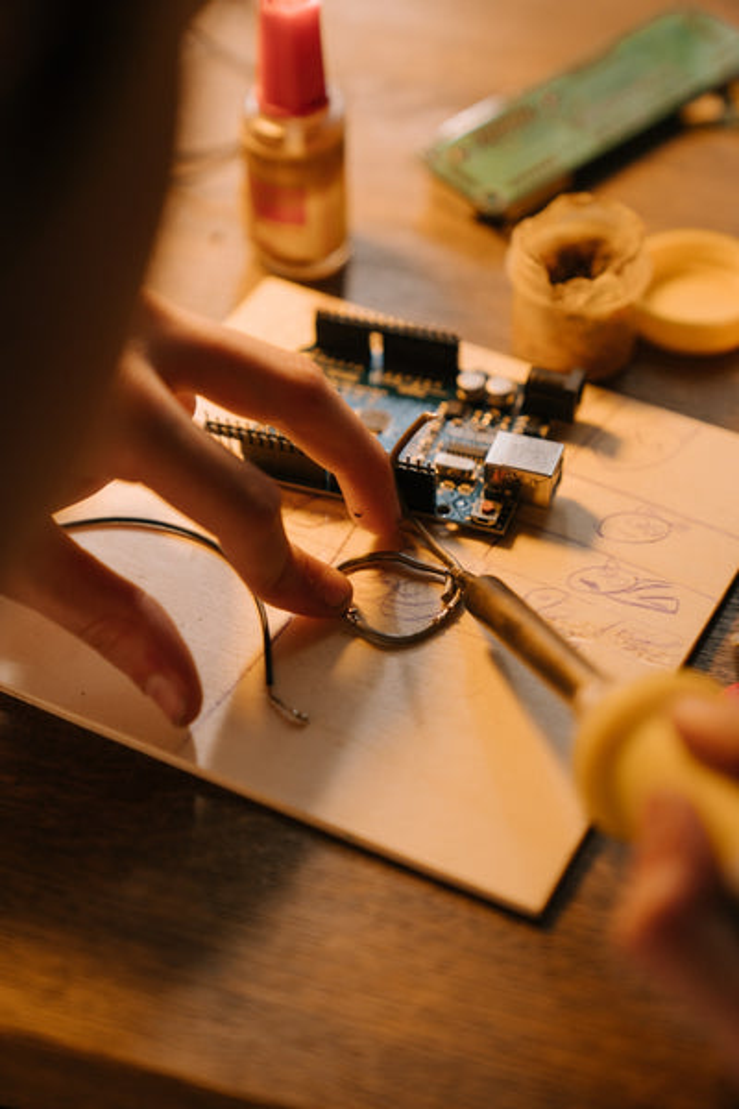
1. So how long's the electronic component at (449, 444)? Tell me briefly.
Around 7.0 cm long.
2. What is the depth value of the electronic component at (449, 444)? Tell me briefly.
31.5 cm.
